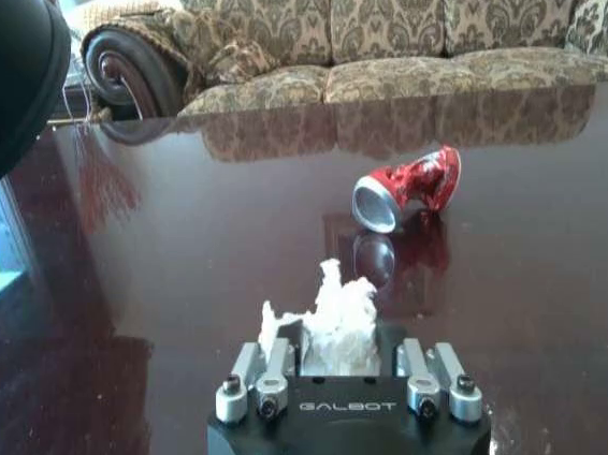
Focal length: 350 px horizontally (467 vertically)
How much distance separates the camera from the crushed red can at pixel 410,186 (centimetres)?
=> It's 36 centimetres away.
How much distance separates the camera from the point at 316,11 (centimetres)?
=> It's 165 centimetres away.
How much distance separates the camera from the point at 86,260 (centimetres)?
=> It's 41 centimetres away.
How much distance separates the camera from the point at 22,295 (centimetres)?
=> It's 37 centimetres away.
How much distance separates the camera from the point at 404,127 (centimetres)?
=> It's 66 centimetres away.
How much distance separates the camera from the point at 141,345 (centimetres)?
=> It's 30 centimetres away.
